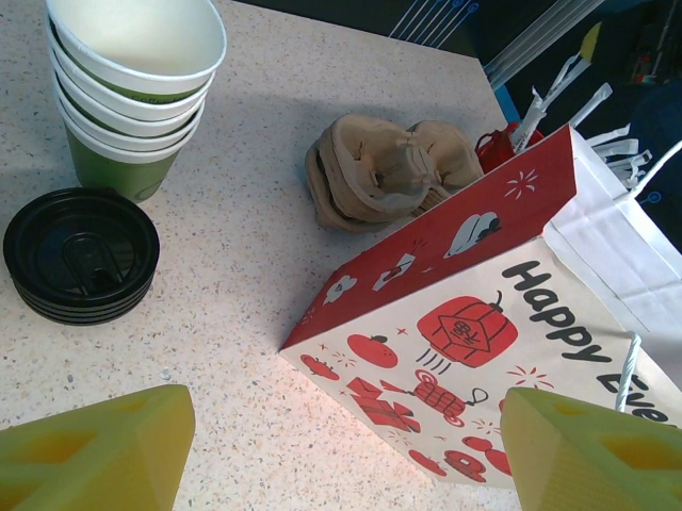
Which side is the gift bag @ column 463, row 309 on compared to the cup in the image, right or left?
right

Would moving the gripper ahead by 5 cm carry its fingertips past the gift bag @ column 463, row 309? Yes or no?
no

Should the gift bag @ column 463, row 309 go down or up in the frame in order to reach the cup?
up

